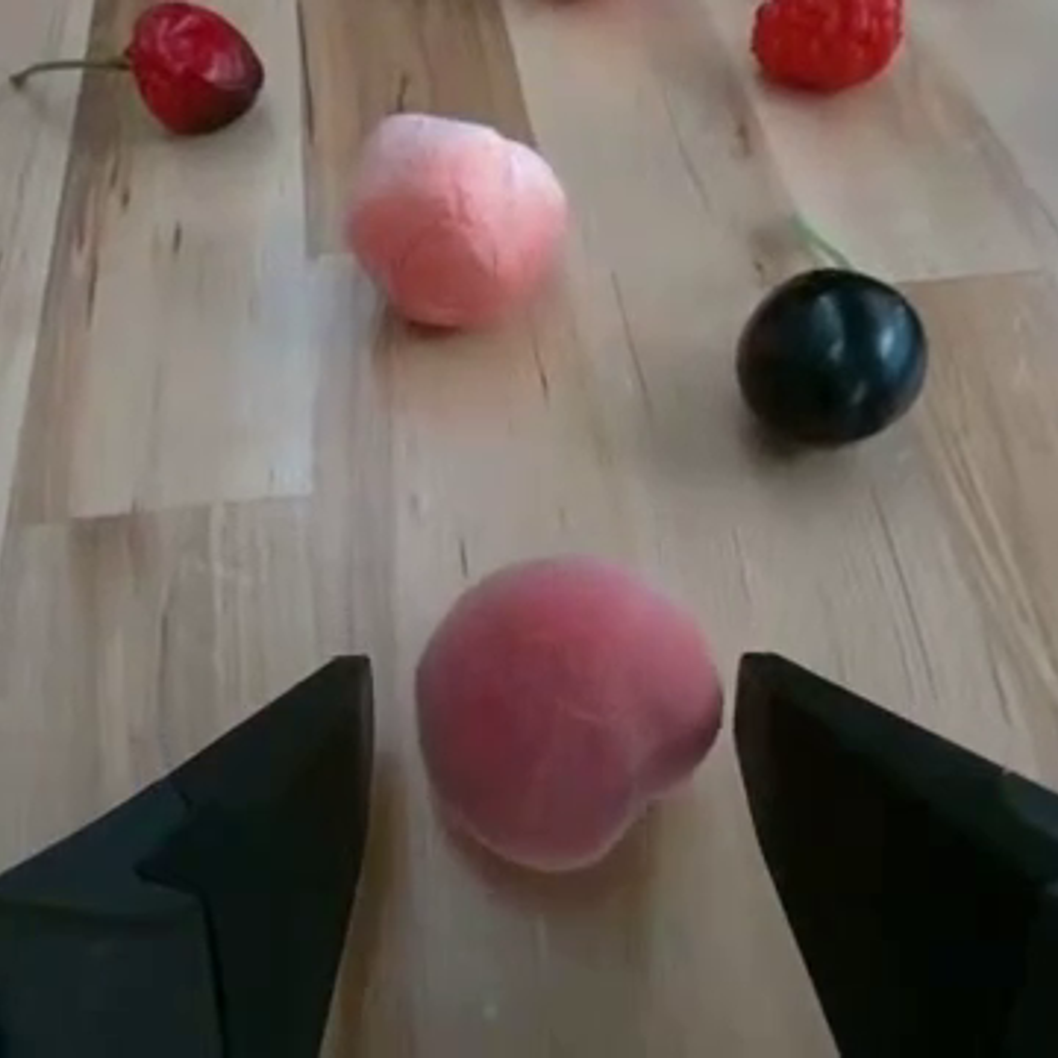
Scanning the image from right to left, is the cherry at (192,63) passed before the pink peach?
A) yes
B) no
B
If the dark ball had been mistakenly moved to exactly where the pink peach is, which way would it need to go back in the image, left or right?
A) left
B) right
B
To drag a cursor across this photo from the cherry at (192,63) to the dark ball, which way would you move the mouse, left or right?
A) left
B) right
B
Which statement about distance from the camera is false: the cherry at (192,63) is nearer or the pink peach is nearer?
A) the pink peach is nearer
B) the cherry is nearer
B
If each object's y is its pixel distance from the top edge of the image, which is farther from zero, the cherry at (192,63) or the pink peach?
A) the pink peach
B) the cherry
A
